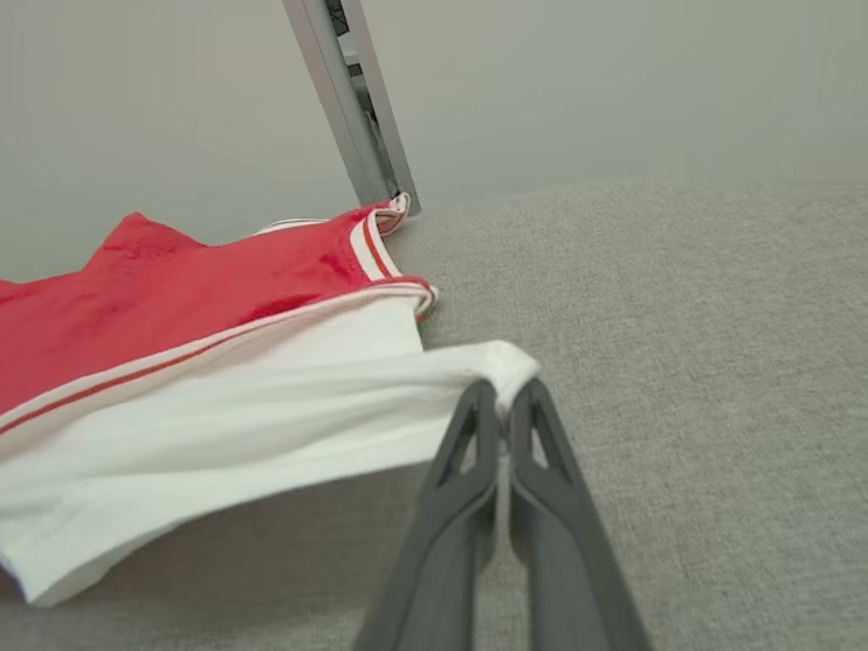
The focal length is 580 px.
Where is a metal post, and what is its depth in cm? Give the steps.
Location: (328, 33)
Opposite edges: (299, 46), (366, 24)
Span in pixels = sqrt((366 - 299)**2 + (46 - 24)**2) = 71 px
Real span ~ 6.9 cm
Depth = focal length * real span / span in pixels = 580 * 6.9 / 71 = 56.4 cm
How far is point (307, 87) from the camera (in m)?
0.588
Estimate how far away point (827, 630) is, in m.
0.132
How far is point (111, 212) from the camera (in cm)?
64.0
